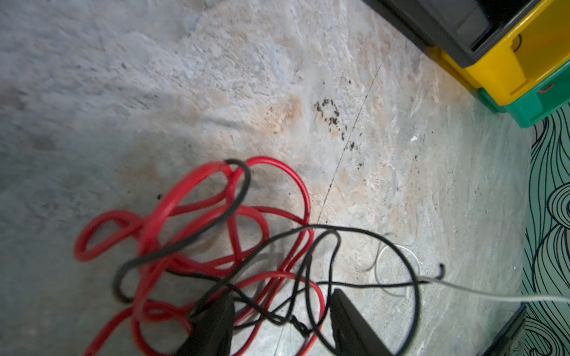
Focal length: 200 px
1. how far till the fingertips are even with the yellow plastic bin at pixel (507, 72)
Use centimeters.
~15.3 cm
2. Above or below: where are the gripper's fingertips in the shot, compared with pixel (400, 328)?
Above
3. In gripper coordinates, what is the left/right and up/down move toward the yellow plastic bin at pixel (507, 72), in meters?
Right 0.222 m, then up 0.091 m
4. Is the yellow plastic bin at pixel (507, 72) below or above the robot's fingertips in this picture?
Above
